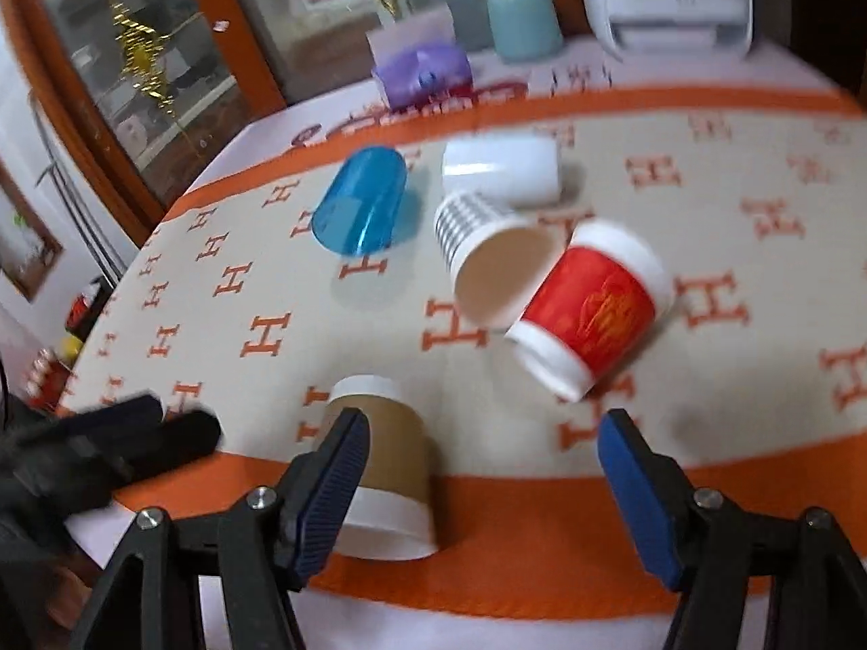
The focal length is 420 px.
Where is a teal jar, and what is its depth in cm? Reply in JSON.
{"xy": [525, 26], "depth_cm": 52.8}
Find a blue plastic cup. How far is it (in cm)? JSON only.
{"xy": [355, 216], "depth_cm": 32.6}
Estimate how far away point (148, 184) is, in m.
1.00
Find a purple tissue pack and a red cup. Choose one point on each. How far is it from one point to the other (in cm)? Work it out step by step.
Purple tissue pack: pixel (423, 72), depth ≈ 53.0 cm
Red cup: pixel (608, 287), depth ≈ 19.6 cm
Difference in the image plane ≈ 36.0 cm
Depth difference = 53.0 − 19.6 = 33.4 cm
Total distance = √(difference in the image plane² + depth difference²) = √(36.0² + 33.4²) = 49.1 cm
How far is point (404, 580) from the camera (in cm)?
17.9
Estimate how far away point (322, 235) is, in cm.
33.4
